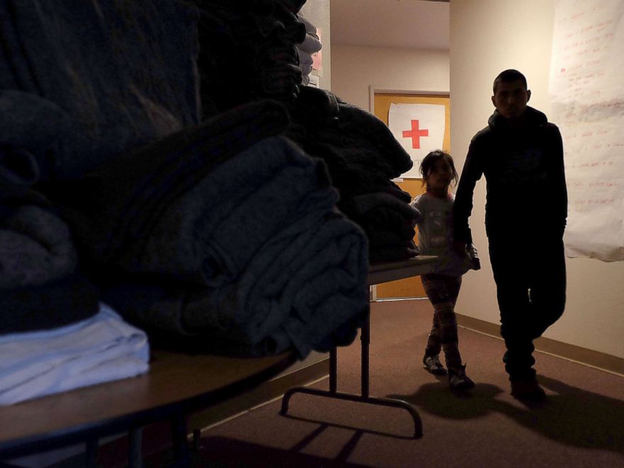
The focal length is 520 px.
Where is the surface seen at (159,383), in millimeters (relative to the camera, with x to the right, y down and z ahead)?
(-126, 124, 431)

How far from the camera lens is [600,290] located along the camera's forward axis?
2.71m

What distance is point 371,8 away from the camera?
14.0 feet

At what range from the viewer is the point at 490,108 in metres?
3.51

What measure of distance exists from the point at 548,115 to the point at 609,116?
44 centimetres

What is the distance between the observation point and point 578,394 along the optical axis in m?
2.38

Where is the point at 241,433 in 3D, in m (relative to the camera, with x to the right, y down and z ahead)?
(-0.27, 0.77, 2.00)

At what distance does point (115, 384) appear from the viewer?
43 centimetres

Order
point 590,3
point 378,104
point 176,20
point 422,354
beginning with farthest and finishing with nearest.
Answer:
point 378,104 > point 422,354 > point 590,3 > point 176,20

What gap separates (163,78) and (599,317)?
2701mm

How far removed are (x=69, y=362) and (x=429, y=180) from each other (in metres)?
2.59

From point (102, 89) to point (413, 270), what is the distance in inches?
34.4

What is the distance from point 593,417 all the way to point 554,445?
390mm

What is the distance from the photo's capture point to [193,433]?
6.02ft

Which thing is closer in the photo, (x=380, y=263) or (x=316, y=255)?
(x=316, y=255)

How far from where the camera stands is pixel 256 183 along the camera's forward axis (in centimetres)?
55

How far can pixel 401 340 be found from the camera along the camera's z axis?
11.6ft

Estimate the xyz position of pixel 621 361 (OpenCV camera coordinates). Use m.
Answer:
(1.56, 0.64, 2.59)

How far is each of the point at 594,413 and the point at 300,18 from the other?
1992mm

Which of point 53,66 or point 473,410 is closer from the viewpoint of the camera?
point 53,66

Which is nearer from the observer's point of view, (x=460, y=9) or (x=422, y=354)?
(x=422, y=354)

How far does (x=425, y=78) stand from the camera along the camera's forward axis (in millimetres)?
5284

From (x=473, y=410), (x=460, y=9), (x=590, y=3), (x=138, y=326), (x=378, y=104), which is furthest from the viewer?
(x=378, y=104)
